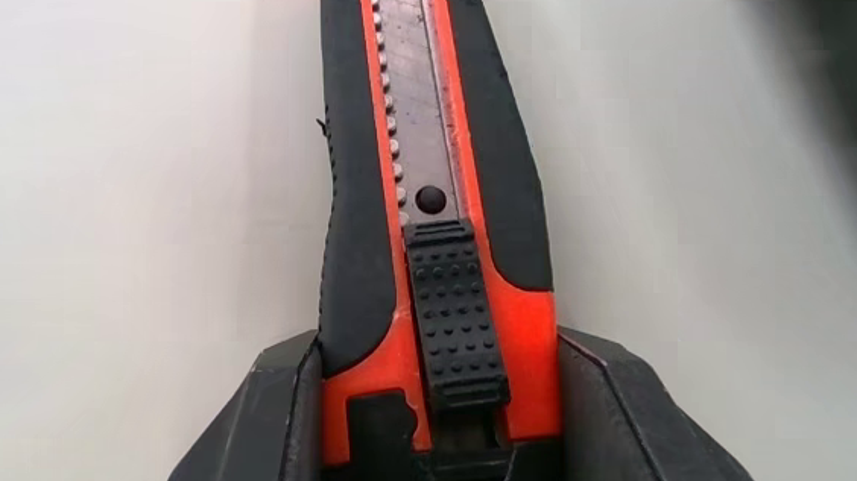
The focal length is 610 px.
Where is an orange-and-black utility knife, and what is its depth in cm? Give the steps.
Pixel: (438, 339)
Opposite edges: (323, 279), (550, 274)
Apparent span = √((550 − 323)² + (279 − 274)²) = 227 px
Actual span ≈ 3.3 cm
Depth = focal length × actual span / apparent span = 610 × 3.3 / 227 = 8.9 cm
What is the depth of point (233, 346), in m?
0.104
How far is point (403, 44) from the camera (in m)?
0.100
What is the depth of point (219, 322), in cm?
10.5
